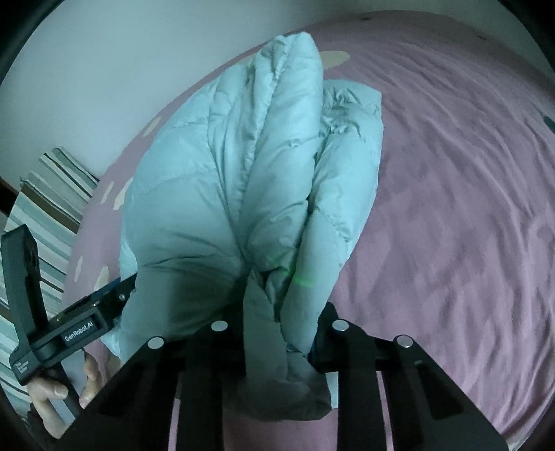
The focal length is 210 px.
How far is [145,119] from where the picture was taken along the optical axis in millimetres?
533

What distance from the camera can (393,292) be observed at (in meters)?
0.101

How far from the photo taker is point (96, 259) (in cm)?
33.0

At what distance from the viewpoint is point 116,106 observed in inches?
17.15
